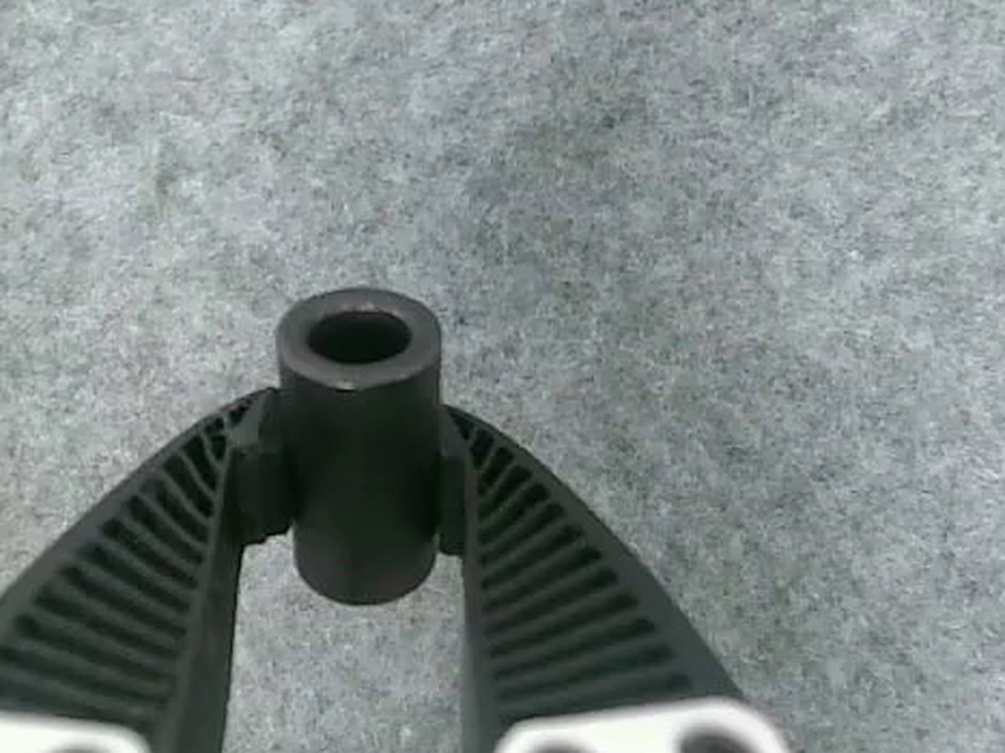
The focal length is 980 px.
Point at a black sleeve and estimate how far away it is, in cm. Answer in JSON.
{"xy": [356, 439], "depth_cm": 11.5}
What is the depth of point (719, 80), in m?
0.22
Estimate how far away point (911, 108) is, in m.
0.21
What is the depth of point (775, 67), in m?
0.22
